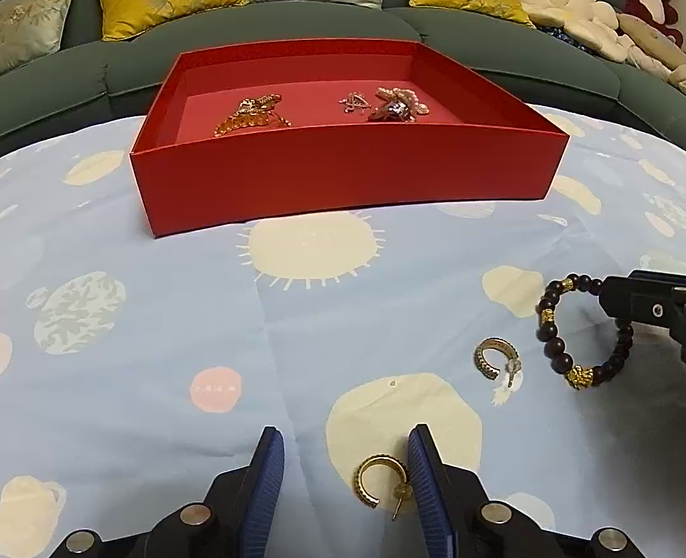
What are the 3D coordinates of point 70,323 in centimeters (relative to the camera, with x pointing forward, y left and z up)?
(15.0, 12.4, -1.5)

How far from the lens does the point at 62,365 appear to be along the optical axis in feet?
0.442

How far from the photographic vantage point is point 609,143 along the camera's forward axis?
1.167 feet

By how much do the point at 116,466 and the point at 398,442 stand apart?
0.098 m

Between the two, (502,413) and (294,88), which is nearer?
(502,413)

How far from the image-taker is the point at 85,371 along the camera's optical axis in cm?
13.4

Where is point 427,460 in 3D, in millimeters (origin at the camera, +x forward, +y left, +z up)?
(94, -22, -46)

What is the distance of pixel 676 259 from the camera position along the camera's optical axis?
0.699ft

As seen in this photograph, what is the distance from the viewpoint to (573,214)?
0.752ft

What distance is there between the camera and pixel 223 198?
185 millimetres

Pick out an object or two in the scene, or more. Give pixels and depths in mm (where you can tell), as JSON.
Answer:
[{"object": "blue planet-print cloth", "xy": [90, 359], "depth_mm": 138}, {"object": "gold hoop earring", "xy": [377, 481]}]

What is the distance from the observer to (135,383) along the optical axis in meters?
0.132

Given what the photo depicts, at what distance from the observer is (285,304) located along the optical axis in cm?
16.2

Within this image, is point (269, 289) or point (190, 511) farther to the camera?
point (269, 289)

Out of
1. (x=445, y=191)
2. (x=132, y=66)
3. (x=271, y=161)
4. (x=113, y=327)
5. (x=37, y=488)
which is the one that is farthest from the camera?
(x=132, y=66)

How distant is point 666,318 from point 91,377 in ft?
0.735

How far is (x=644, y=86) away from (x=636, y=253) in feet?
3.854

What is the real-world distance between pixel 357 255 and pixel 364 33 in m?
0.805
